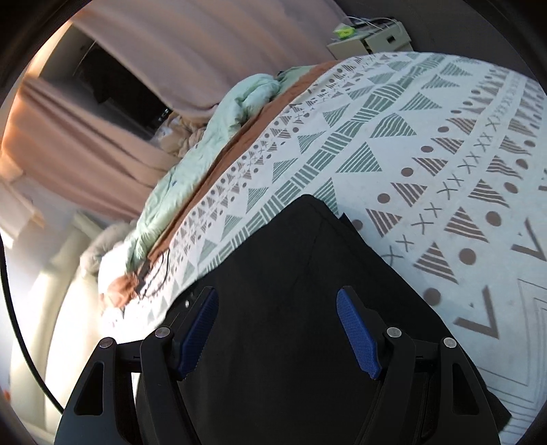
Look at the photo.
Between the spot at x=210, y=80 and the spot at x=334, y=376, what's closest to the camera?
the spot at x=334, y=376

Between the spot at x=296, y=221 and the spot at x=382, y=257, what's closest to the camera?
the spot at x=382, y=257

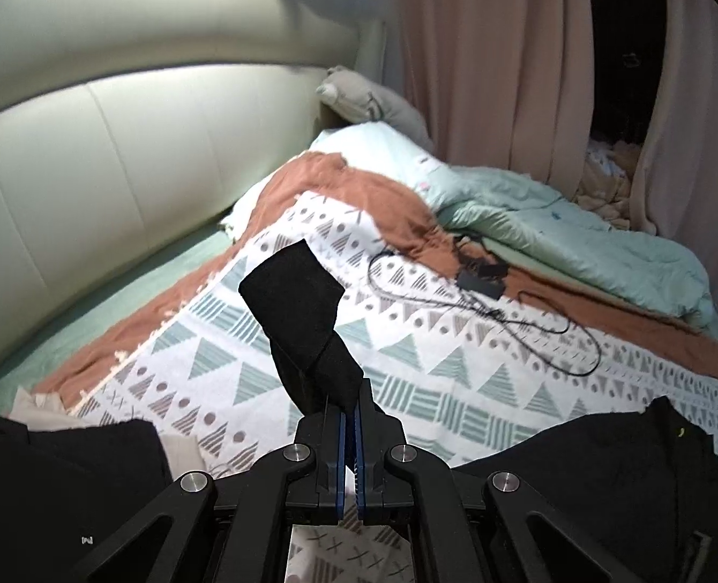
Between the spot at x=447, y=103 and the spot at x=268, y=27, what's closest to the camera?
the spot at x=268, y=27

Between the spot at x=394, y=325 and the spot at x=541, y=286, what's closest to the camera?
the spot at x=394, y=325

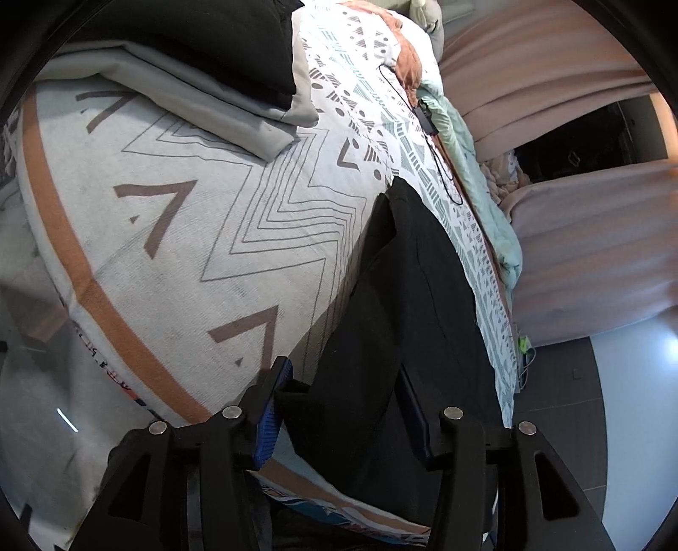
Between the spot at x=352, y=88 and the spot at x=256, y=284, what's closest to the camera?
the spot at x=256, y=284

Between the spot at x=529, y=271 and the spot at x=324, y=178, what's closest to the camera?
the spot at x=324, y=178

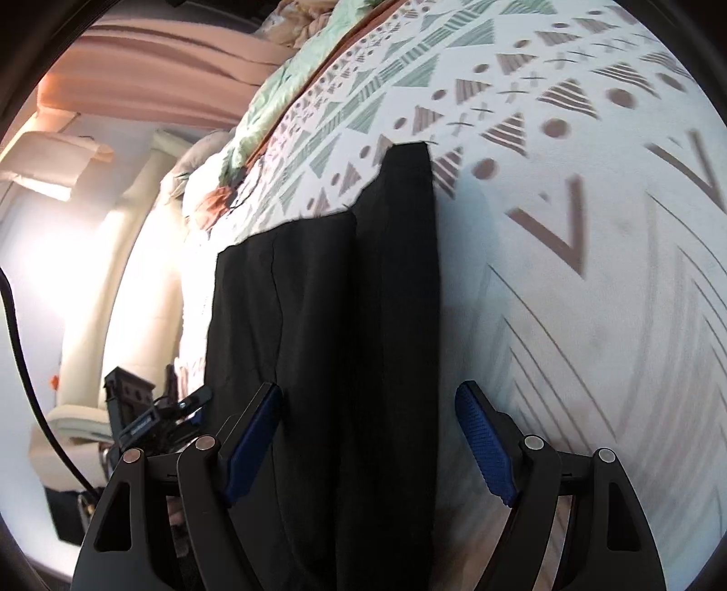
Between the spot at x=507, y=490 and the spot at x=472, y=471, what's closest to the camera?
the spot at x=507, y=490

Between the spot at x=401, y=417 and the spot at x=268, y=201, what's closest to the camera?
the spot at x=401, y=417

